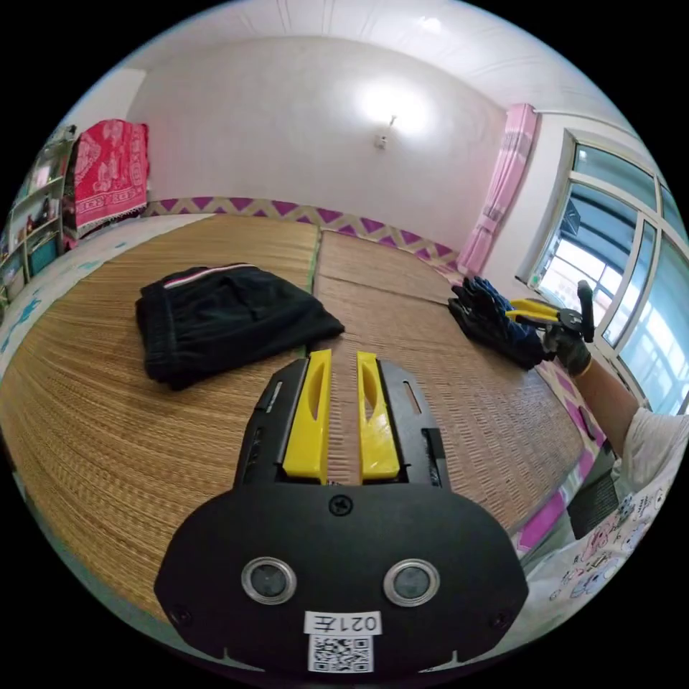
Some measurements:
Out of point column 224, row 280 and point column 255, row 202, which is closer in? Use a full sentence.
Point column 224, row 280 and point column 255, row 202 differ in depth, and the closer of them is point column 224, row 280.
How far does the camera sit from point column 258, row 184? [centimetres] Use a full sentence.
The depth of point column 258, row 184 is 126 cm.
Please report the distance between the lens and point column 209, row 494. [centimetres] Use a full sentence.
In camera coordinates, point column 209, row 494 has a depth of 16 cm.
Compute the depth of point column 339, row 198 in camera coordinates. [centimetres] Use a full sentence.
The depth of point column 339, row 198 is 146 cm.
